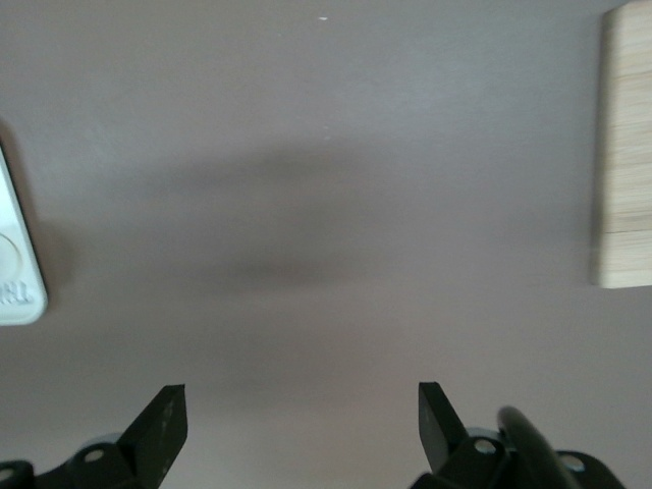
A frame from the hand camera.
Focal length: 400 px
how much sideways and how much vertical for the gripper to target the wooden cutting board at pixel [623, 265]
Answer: Right: 0.283 m, up: 0.019 m.
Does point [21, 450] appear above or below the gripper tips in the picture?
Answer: Below.
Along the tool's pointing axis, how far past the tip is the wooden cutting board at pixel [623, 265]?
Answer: About 0.194 m.
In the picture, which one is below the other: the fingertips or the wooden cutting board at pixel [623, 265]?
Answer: The fingertips.
